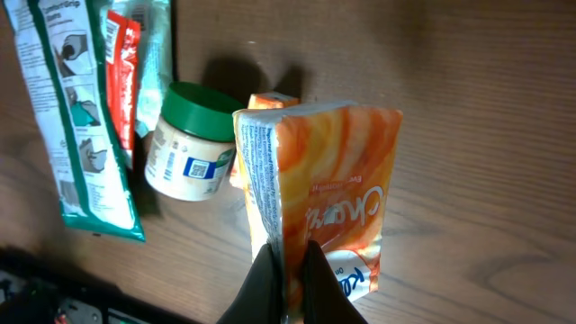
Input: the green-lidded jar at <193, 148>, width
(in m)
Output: 0.062 m
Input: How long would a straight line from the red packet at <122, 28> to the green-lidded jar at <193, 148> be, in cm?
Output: 11.4 cm
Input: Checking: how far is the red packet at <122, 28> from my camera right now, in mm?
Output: 231 mm
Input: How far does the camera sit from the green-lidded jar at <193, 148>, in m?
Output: 0.218 m
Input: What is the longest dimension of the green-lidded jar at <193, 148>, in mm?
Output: 95 mm
